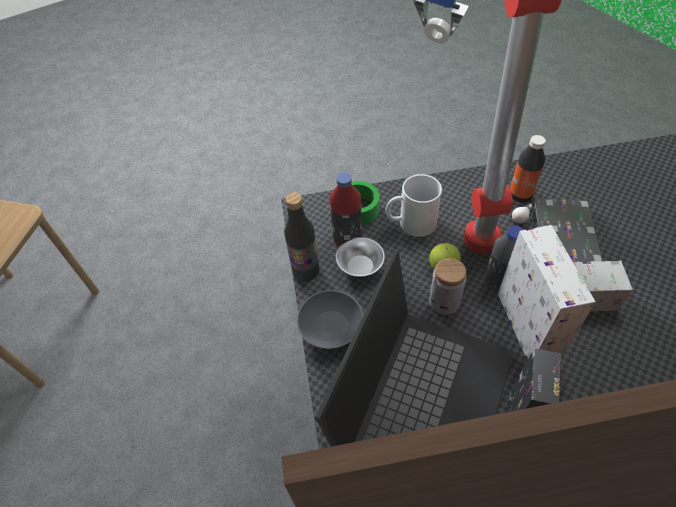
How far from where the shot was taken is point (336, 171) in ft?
7.730

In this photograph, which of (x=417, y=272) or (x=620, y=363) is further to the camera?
(x=417, y=272)

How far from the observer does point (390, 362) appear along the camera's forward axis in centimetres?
100.5

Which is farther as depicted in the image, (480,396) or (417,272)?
(417,272)

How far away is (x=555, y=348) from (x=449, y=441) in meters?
0.646

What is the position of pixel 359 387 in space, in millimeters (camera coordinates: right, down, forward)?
(36, 223, 881)

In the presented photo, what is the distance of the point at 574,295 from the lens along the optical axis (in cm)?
84.9

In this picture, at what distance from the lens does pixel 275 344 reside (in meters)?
1.851

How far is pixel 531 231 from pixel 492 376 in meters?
0.275

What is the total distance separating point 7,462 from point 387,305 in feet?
4.738

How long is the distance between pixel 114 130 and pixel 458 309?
2160 millimetres

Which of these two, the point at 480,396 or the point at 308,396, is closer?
the point at 480,396

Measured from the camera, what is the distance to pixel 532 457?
0.444 meters

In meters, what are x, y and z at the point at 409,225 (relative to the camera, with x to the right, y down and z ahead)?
(0.159, -0.063, 1.182)

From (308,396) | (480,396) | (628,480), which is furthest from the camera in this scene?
(308,396)

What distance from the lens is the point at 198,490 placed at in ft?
5.155

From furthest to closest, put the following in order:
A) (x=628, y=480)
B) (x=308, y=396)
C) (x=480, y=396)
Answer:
(x=308, y=396) → (x=480, y=396) → (x=628, y=480)

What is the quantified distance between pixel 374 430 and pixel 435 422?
10.8 centimetres

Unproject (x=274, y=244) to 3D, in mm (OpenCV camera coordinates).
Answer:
(-255, -36, 2121)

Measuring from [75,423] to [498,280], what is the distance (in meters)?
1.428

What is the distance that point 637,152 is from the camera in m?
1.327

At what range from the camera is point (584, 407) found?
1.316 ft

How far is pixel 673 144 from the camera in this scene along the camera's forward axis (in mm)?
1339
